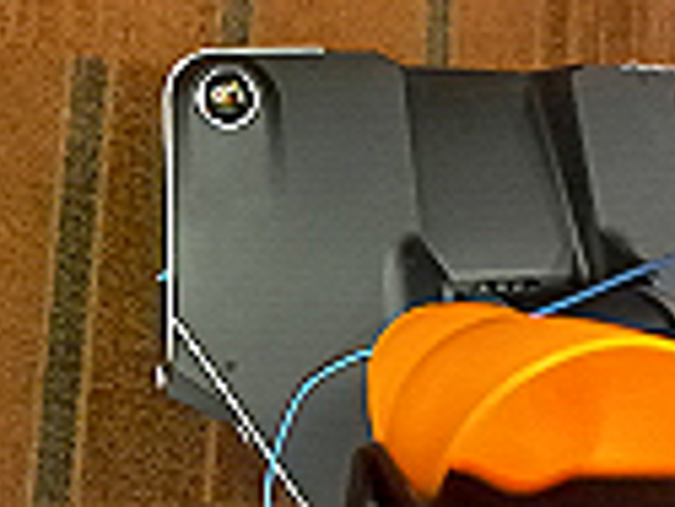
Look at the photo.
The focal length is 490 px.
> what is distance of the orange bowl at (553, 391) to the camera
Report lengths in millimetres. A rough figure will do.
168mm.
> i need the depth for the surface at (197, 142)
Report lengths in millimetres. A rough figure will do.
424mm.
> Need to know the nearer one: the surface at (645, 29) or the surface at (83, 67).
The surface at (83, 67).
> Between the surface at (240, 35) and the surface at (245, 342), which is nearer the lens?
The surface at (245, 342).
